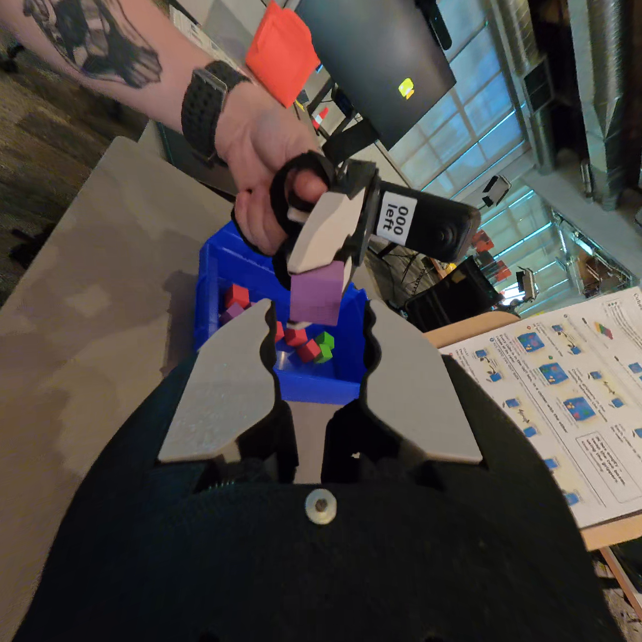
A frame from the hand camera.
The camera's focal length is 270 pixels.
Q1. How distant is the surface at column 320, row 157 from the surface at column 355, row 135? Measure in cm.
A1. 237.9 cm

Q2. How distant is the surface at column 615, row 459 from the surface at column 187, row 116? Measure in cm.
A2. 65.3 cm

Q3. How distant is the surface at column 555, row 166 from the surface at column 330, row 449? Measure in cm.
A3. 693.4 cm

Q4. Would you say the surface at column 615, row 459 or the surface at column 355, row 135 is farther from the camera?
A4. the surface at column 355, row 135

